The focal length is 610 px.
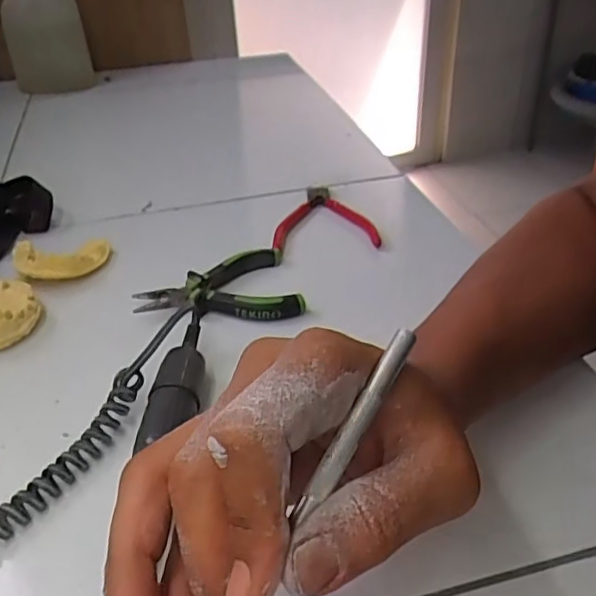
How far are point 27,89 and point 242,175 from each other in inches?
13.48

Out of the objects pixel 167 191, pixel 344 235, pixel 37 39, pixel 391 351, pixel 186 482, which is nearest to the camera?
pixel 186 482

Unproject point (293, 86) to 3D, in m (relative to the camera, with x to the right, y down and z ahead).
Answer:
(-0.006, -0.273, 0.788)

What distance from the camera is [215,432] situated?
0.17 m

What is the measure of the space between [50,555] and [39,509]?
0.03 meters

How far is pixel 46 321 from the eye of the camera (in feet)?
1.42

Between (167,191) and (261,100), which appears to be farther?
(167,191)

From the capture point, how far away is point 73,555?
287mm

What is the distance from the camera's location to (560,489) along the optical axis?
0.31 meters

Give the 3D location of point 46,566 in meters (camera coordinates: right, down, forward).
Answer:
(-0.117, 0.124, 0.283)

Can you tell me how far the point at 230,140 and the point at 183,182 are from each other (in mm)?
135

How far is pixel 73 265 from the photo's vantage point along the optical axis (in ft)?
1.50

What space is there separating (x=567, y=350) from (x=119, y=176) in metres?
0.82

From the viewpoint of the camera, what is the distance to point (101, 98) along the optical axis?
852 mm

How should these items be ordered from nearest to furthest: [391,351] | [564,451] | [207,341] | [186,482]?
[186,482]
[391,351]
[564,451]
[207,341]

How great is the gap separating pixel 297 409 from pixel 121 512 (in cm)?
6.8

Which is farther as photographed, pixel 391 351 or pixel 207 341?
pixel 207 341

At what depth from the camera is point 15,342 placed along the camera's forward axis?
0.41 meters

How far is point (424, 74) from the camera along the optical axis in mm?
2147

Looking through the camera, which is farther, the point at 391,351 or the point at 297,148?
the point at 297,148

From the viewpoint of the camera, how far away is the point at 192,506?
0.18 m

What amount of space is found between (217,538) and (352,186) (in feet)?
1.43

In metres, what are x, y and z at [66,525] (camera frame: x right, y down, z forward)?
(-0.114, 0.112, 0.301)
